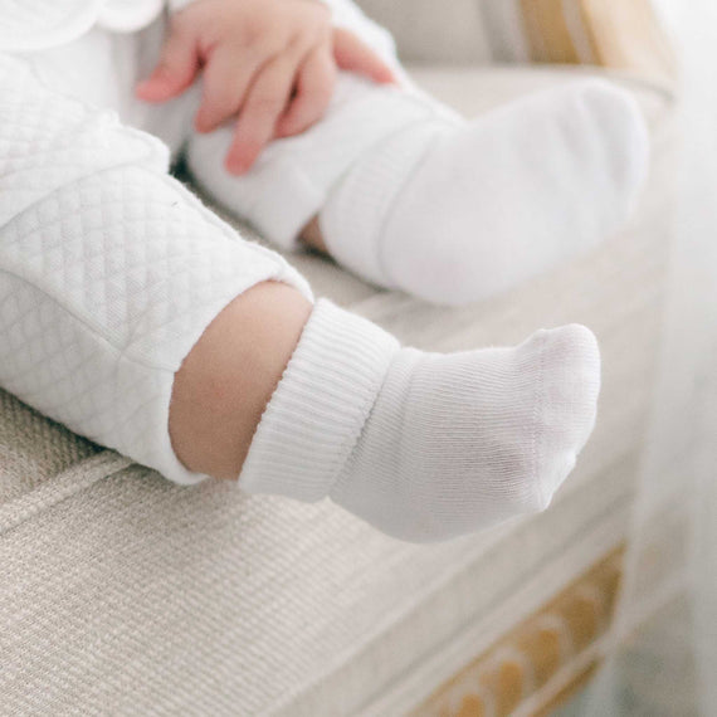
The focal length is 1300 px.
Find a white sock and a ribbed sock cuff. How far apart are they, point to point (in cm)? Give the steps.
White sock: pixel (425, 425), depth ≈ 33.9 cm
Ribbed sock cuff: pixel (320, 405), depth ≈ 33.7 cm
Offset across the image ≈ 2.8 cm
Depth offset = 33.9 − 33.7 = 0.2 cm
Distance = √(offset across the image² + depth offset²) = √(2.8² + 0.2²) = 2.8 cm
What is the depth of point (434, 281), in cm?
42.6
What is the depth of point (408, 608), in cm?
44.5
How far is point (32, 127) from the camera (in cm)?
35.3
